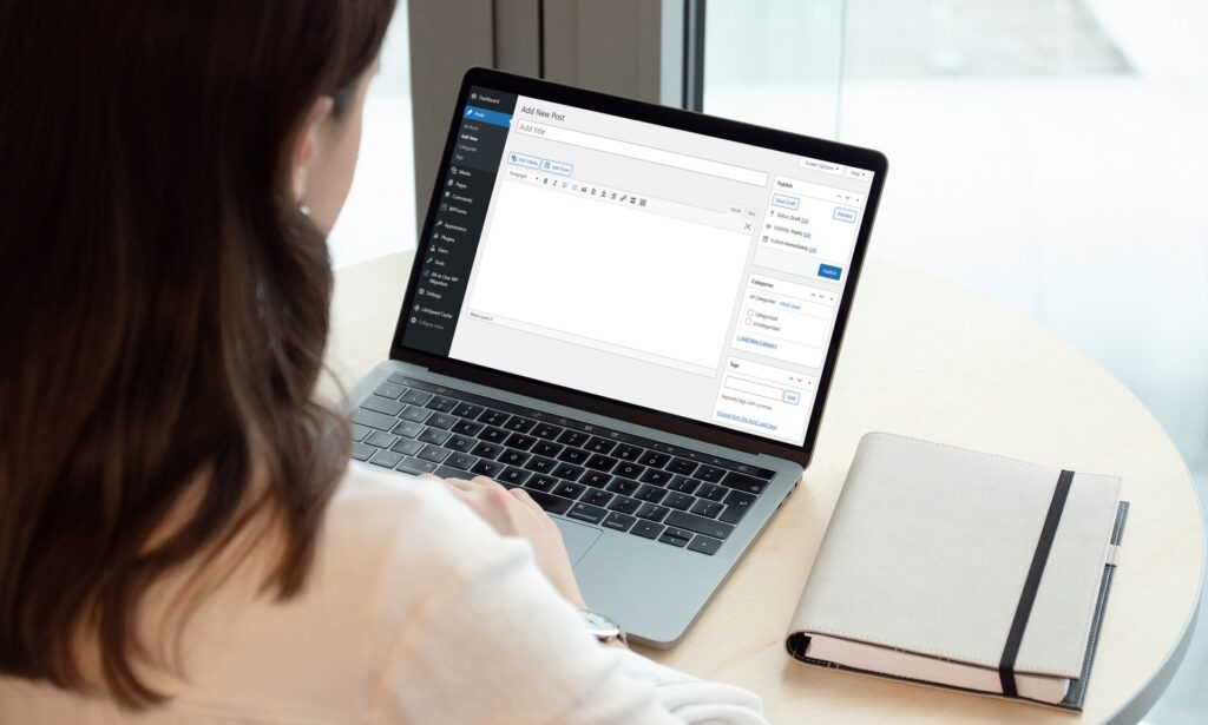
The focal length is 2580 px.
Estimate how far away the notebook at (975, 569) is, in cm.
142.2
